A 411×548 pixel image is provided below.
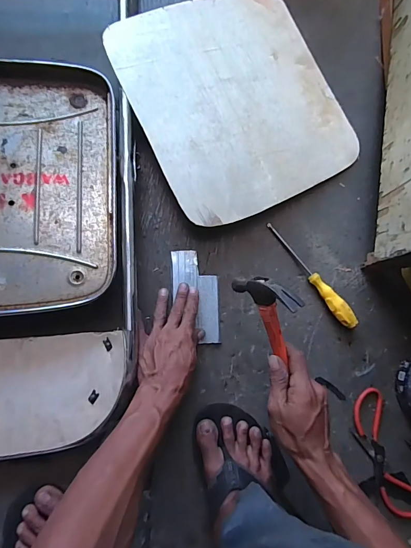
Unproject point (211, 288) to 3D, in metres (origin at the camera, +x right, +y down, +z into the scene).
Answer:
(0.010, 0.023, 0.569)

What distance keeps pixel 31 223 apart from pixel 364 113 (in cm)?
60.3

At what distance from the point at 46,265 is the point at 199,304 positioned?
239 millimetres

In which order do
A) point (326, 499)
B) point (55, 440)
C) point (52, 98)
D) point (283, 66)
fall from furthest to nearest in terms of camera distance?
point (283, 66) → point (52, 98) → point (55, 440) → point (326, 499)

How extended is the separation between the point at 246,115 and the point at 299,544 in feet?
1.87

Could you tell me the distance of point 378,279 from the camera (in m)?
0.61

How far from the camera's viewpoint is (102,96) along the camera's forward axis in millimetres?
558

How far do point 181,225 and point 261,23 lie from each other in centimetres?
40.0

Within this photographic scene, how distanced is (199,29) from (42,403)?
64.3cm

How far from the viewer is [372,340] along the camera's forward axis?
1.977 ft

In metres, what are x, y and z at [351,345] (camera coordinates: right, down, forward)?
(0.252, 0.122, 0.599)

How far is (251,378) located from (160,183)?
0.36 m

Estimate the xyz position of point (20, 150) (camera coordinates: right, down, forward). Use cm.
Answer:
(-28.3, -19.0, 52.4)

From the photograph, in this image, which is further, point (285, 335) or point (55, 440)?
point (285, 335)

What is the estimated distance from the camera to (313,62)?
62.0 cm

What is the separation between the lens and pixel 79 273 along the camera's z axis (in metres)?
0.51

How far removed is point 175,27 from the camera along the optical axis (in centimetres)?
56.1

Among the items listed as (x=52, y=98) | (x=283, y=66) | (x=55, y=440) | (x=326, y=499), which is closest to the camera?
(x=326, y=499)

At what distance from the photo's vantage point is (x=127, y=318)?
0.50 metres

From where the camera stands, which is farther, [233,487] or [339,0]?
[339,0]

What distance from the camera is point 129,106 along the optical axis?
20.94 inches

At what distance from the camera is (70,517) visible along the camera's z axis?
1.016 ft

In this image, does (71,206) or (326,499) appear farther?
(71,206)
